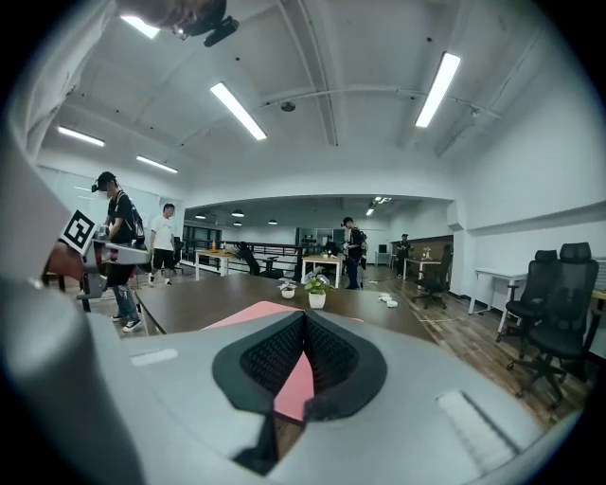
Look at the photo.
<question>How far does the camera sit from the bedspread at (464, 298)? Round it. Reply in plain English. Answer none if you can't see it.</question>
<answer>none</answer>
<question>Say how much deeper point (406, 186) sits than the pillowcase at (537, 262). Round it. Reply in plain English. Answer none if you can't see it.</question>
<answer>none</answer>
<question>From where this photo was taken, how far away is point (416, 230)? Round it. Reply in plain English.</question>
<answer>From where the picture was taken, point (416, 230) is about 13 ft away.</answer>
